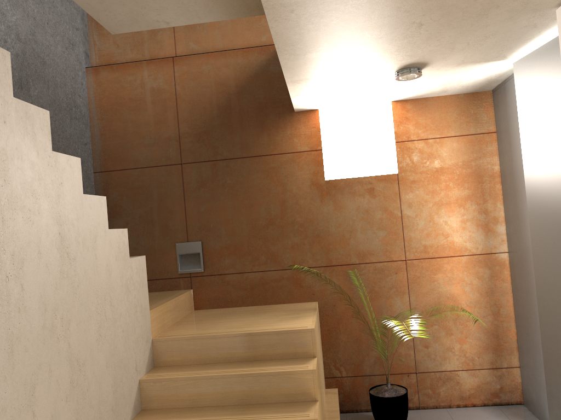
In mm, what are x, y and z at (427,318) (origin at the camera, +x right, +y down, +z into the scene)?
(1193, 882, 3941)

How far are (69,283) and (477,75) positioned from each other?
9.73ft

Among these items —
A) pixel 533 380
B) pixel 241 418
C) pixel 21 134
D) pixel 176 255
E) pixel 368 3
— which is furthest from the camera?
pixel 176 255

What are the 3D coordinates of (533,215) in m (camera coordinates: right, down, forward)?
(1.59, 0.03, 3.05)

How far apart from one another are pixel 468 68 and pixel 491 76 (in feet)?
1.20

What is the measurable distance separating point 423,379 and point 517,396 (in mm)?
740

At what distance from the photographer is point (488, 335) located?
3891 mm

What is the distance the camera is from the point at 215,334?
10.2 ft

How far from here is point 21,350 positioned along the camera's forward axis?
1840 millimetres

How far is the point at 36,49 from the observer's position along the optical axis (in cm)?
354

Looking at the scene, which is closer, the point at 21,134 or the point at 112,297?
the point at 21,134

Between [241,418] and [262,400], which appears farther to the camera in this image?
[262,400]

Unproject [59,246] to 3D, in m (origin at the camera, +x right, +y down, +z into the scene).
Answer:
(-0.98, 0.16, 2.16)

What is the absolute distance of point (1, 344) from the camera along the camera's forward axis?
5.69 ft

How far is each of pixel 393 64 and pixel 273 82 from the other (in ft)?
4.35

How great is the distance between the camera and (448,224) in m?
3.94

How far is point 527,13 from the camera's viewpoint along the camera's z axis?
241 cm

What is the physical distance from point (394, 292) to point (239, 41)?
8.28ft

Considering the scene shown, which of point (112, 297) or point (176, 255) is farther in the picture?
point (176, 255)

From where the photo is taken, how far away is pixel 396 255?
3974mm

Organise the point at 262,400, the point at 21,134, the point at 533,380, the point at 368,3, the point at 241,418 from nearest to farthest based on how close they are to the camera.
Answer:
the point at 21,134 → the point at 368,3 → the point at 241,418 → the point at 262,400 → the point at 533,380

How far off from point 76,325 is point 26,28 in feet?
7.69

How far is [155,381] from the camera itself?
287 cm
